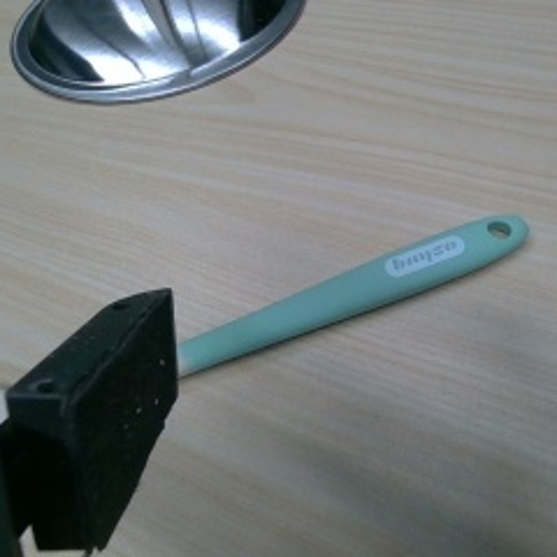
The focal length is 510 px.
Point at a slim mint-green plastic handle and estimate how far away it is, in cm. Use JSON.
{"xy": [460, 249], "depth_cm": 14.7}
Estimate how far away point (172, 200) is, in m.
0.182
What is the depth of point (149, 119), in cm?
20.8
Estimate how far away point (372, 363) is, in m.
0.141
